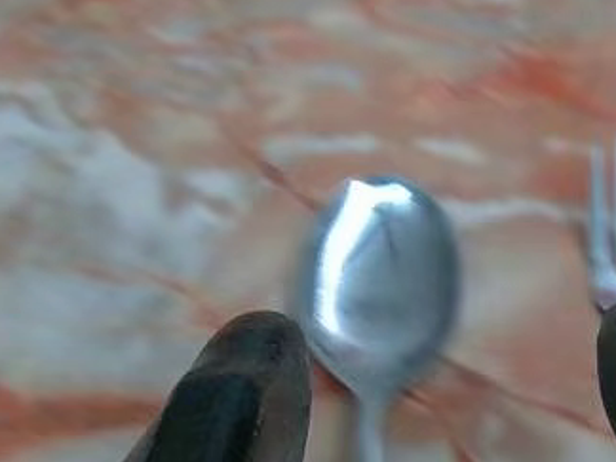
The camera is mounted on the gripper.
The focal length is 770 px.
which nearer pixel (580, 44) or pixel (44, 274) ... Pixel (44, 274)
depth of pixel (596, 4) ... 28.9 centimetres
pixel (322, 50) vs pixel (603, 257) farther ... Pixel (322, 50)
pixel (23, 126)/pixel (398, 451) closer to camera ... Pixel (398, 451)
pixel (23, 126) ↔ pixel (322, 50) distance ... 11.4 centimetres
3D distance between pixel (398, 451) and pixel (603, 257) ... 7.7 centimetres
